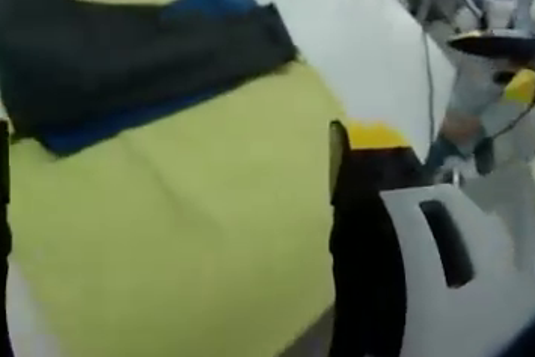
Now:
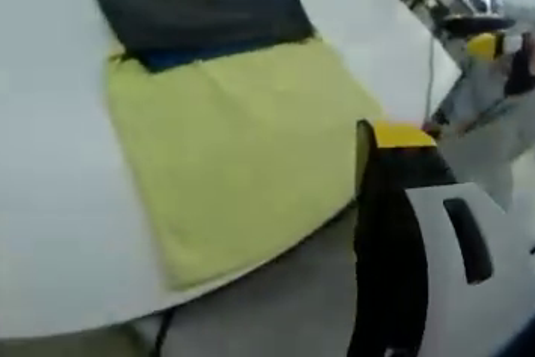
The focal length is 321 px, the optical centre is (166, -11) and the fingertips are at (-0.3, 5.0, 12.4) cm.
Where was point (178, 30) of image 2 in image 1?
[99, 81]
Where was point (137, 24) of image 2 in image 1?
[37, 78]
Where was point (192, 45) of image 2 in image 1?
[119, 104]
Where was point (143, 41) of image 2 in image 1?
[43, 107]
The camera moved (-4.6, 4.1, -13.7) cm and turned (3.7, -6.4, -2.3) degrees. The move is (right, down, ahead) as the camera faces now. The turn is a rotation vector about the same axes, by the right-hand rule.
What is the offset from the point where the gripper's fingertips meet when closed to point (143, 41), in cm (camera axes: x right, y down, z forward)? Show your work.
In image 1: (43, 107)
Lens distortion: too large to triangulate
Depth by eye ≈ 35.3 cm
Right of the camera = (x − centre x) × depth ÷ focal length = (143 − 166) × 35.3 ÷ 321 = -2.5 cm
Down from the camera = (y − centre y) × depth ÷ focal length = (41 − (-11)) × 35.3 ÷ 321 = 5.7 cm
Offset = (right, down, depth) − fingertips = (-2.5, 5.7, 35.3) − (-0.3, 5.0, 12.4) = (-2.2, 0.7, 22.9) cm
Between the fingers? no
